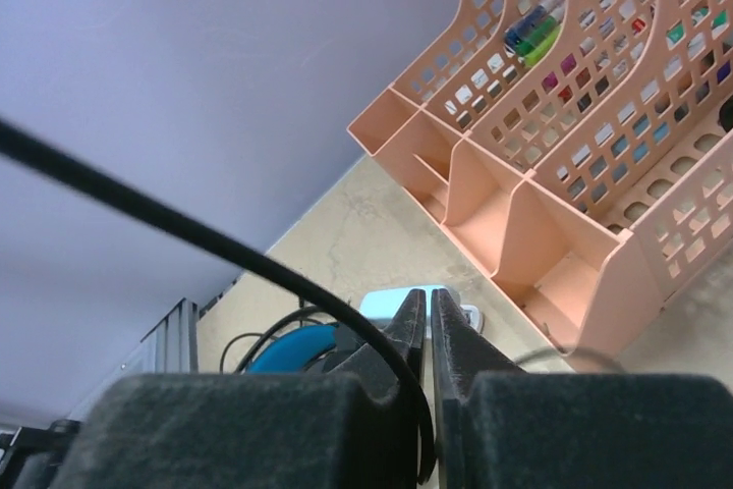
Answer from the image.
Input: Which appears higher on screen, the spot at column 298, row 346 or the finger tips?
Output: the finger tips
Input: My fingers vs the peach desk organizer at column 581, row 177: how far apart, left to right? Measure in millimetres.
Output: 105 right
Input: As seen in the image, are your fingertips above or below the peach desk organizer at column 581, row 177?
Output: below
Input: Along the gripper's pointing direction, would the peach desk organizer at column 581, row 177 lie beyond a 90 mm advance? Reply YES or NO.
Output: YES
